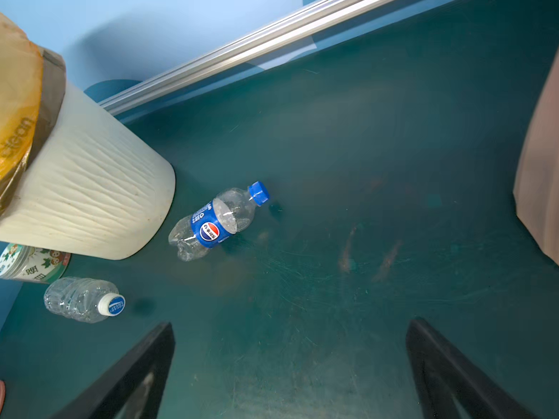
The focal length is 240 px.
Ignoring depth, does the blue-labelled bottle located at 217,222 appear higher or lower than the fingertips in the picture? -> Higher
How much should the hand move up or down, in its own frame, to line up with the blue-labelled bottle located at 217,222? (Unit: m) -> Down: 0.084 meters
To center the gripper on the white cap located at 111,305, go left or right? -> Left
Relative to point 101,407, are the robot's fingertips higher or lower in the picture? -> Higher
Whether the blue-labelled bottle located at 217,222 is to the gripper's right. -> No
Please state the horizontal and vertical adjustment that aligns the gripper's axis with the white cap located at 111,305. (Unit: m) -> Left: 0.274 meters and down: 0.219 meters
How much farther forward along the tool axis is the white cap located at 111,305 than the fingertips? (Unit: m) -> 0.208 meters
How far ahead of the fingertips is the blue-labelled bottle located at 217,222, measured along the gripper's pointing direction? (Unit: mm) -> 225 millimeters
